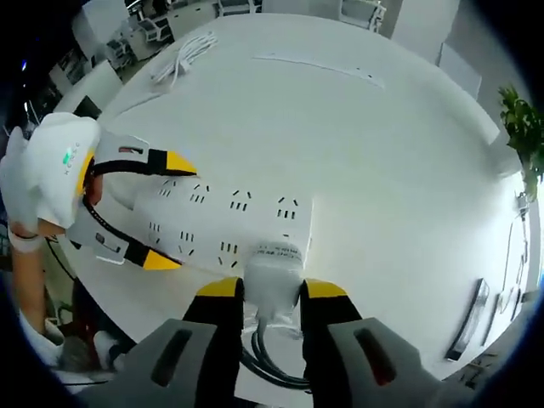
What is the direct line distance between the white charger at (x=272, y=272) and the spot at pixel (x=294, y=150)?
a: 523mm
b: 288mm
c: 158mm
Answer: c
Find the distance between the white charger at (x=272, y=272) and the camera.
a: 43mm
b: 103mm
c: 67mm
Answer: b
What's the camera depth reading for the spot at pixel (x=382, y=114)?
a: 229mm
b: 494mm
Answer: a
In this image, which is closer: the spot at pixel (x=163, y=106) or the spot at pixel (x=227, y=163)?
a: the spot at pixel (x=163, y=106)
b: the spot at pixel (x=227, y=163)
Answer: b
How far does the camera sit from the spot at pixel (x=409, y=218)?
a: 181mm
b: 99mm
Answer: a
I'd like to know the distance between the spot at pixel (x=163, y=106) and the spot at pixel (x=229, y=155).
a: 210mm
b: 350mm
c: 126mm
Answer: a
